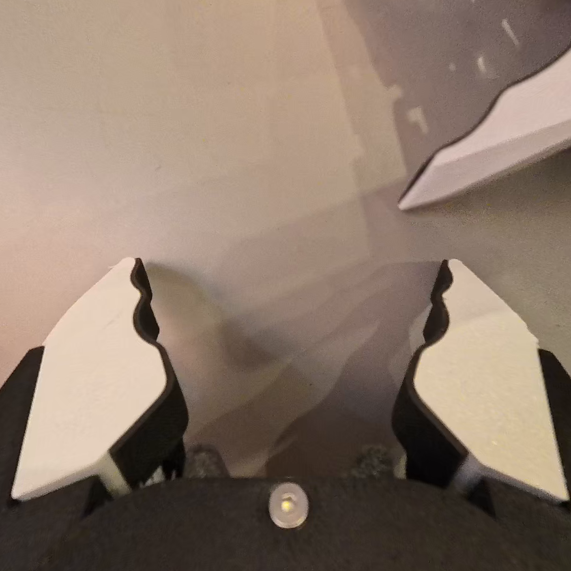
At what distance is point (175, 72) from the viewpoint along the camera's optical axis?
0.14 meters

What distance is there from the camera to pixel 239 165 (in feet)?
0.46

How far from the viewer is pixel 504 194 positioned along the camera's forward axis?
13.6cm

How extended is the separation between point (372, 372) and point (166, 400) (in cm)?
9.0

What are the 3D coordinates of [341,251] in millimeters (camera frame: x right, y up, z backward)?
(24, 14, -137)

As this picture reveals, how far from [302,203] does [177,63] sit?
0.275 feet

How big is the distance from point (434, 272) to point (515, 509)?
0.10 metres

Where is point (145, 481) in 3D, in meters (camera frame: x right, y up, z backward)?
(-0.029, -0.041, -0.070)

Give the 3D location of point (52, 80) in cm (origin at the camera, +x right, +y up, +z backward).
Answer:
(-10.3, 9.0, -14.4)

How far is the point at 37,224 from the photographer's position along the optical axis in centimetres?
14.2

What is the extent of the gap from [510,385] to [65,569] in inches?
3.30

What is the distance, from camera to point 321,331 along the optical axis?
136mm

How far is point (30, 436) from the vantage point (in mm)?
64

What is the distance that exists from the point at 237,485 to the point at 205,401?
0.09 m

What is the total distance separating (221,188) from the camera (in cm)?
14.0

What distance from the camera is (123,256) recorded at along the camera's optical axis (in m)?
0.14

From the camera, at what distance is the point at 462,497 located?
0.202ft

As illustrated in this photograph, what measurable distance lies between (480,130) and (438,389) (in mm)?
83
